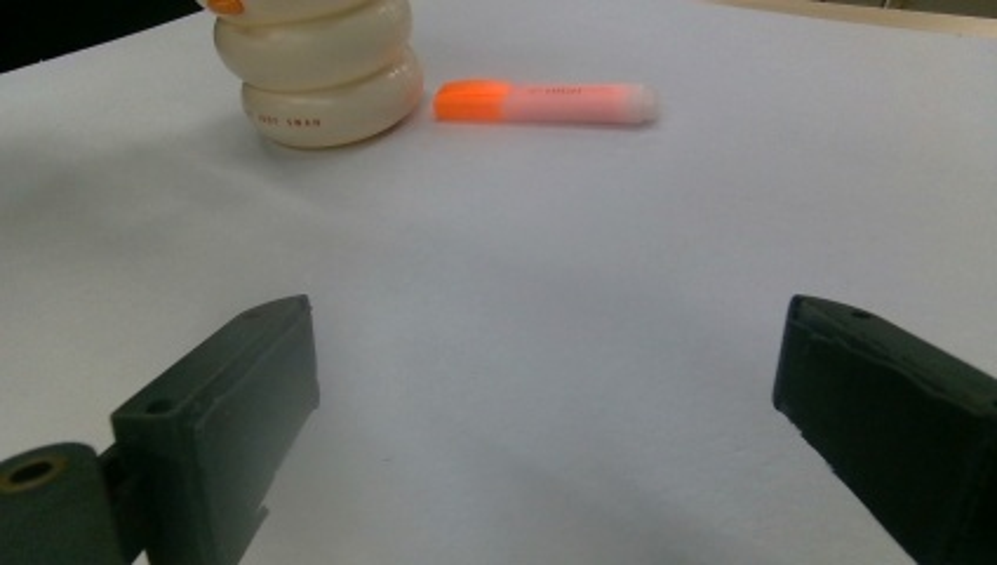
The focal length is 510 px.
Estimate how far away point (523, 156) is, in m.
0.25
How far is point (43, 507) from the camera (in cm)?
5.0
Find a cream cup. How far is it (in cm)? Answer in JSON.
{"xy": [320, 71], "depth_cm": 24.3}
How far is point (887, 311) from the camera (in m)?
0.17
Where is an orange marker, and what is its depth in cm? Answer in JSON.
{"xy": [542, 100], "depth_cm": 26.8}
